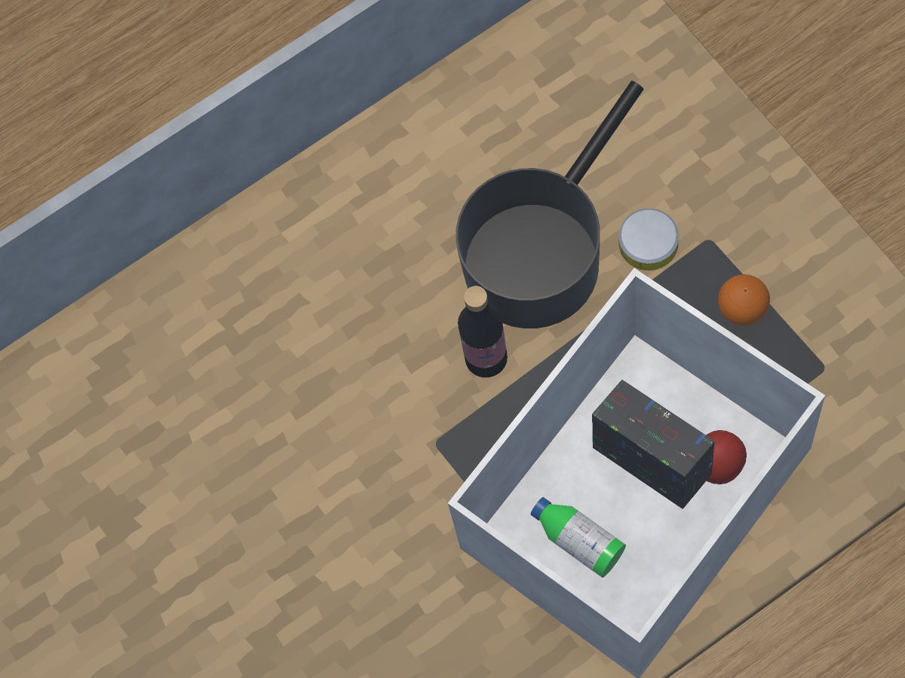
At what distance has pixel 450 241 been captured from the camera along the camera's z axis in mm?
3048

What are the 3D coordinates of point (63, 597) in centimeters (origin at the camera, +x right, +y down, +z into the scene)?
(-53.4, 35.6, 290.2)

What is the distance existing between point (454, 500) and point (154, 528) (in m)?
0.487

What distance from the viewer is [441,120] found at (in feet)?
10.231

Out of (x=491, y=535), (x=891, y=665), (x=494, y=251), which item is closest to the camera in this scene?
(x=491, y=535)

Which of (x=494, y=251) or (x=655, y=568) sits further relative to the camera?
(x=494, y=251)

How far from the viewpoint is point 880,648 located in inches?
138.61

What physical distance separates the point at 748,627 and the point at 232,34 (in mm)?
1488

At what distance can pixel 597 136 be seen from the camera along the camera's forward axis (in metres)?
2.948

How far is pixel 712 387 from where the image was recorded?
293.4cm

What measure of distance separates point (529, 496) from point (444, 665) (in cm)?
25.9

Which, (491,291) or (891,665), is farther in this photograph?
(891,665)

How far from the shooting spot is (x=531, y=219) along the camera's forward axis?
3046 mm

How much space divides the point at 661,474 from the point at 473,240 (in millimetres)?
497

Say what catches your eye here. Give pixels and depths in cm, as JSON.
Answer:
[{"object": "can", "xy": [648, 239], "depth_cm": 298.8}, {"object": "box", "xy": [652, 444], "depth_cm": 272.6}]

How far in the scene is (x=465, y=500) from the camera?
2711 mm

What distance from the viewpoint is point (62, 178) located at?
394.9 centimetres

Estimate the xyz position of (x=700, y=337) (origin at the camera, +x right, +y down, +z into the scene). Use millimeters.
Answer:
(328, -2, 2796)
